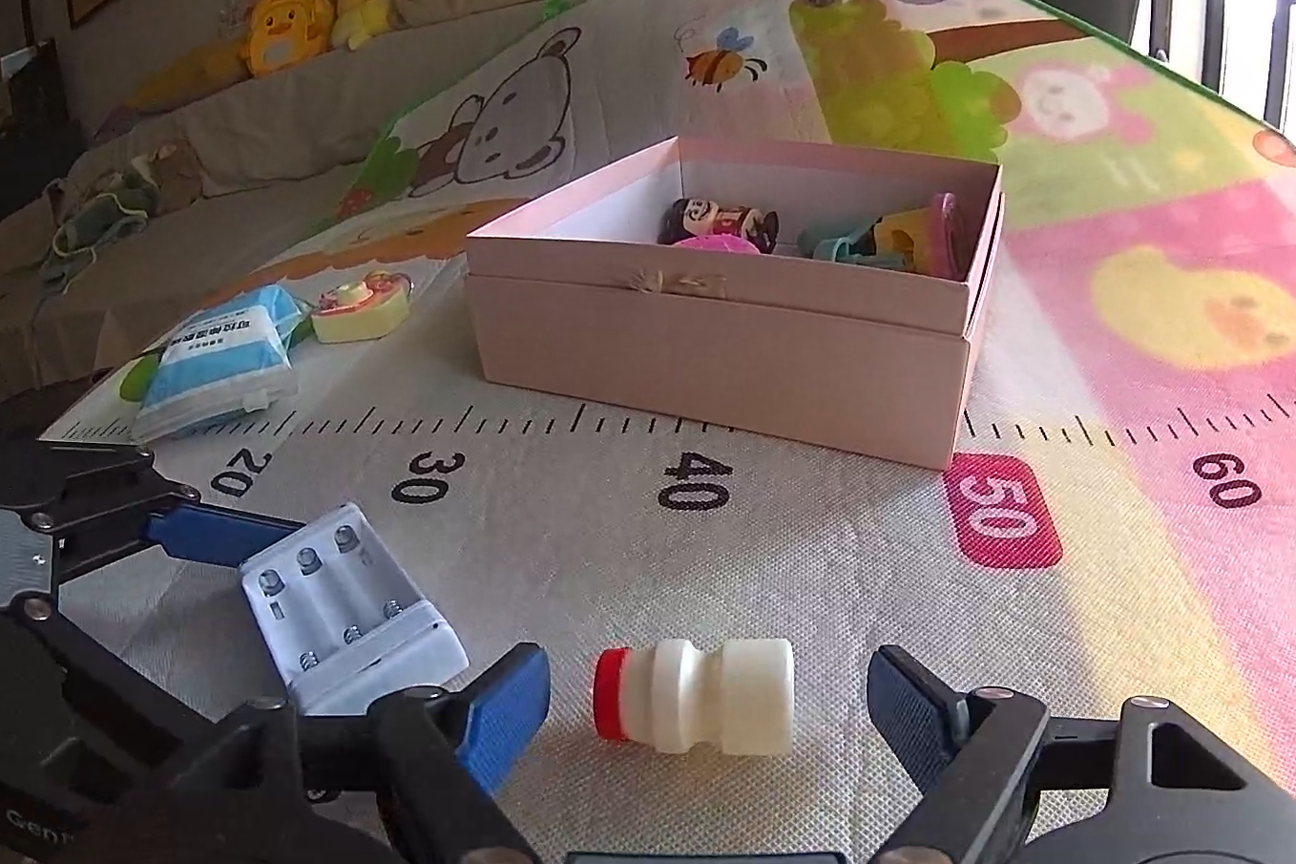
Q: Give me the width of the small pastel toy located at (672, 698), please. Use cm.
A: Approximately 2.2 centimetres.
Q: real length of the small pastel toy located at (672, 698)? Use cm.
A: Approximately 4.3 centimetres.
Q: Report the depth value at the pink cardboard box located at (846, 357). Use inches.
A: Approximately 8.8 inches.
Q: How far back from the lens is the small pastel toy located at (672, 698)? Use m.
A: Approximately 0.142 metres.
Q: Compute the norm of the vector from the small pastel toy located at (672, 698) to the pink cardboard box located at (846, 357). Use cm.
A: Approximately 12.8 centimetres.
